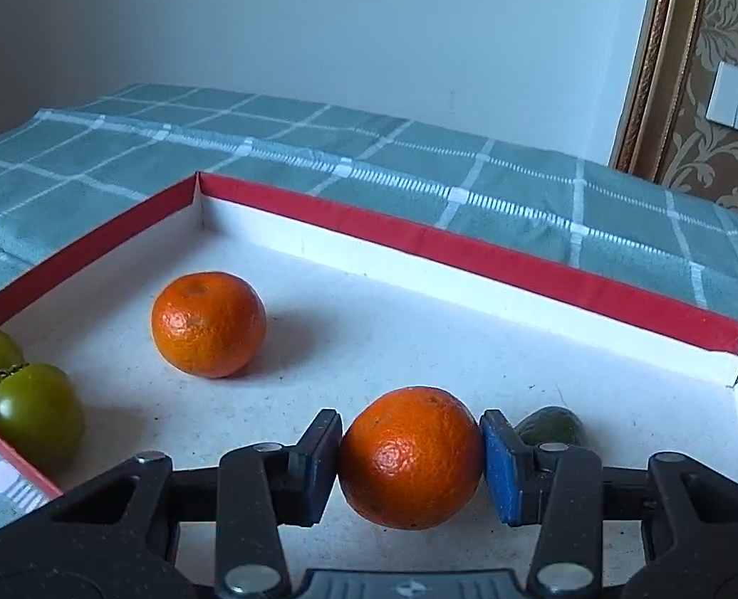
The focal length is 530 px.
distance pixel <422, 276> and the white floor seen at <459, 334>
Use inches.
Roughly 1.5 inches
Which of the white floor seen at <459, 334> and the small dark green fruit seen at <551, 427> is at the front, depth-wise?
The small dark green fruit
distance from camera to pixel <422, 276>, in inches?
Roughly 10.3 inches
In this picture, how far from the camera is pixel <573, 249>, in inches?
Roughly 13.2 inches
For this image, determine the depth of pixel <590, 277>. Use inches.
Roughly 9.2 inches
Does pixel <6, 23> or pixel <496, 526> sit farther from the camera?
Pixel <6, 23>
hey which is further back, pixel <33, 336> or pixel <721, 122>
Pixel <721, 122>
